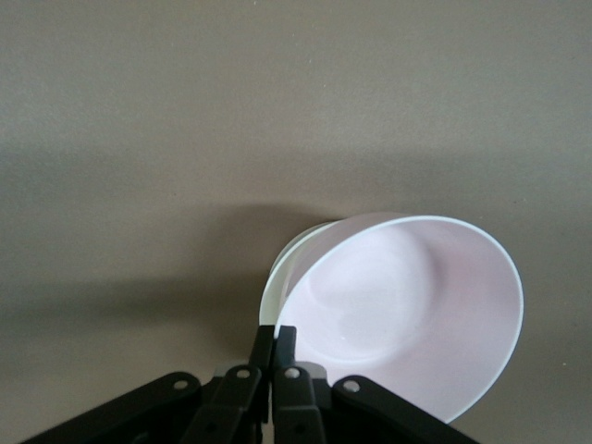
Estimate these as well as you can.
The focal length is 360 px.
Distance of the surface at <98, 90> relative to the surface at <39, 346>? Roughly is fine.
16 cm
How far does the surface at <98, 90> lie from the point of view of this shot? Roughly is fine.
20 cm
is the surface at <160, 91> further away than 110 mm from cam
Yes
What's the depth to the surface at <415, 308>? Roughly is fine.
21 cm
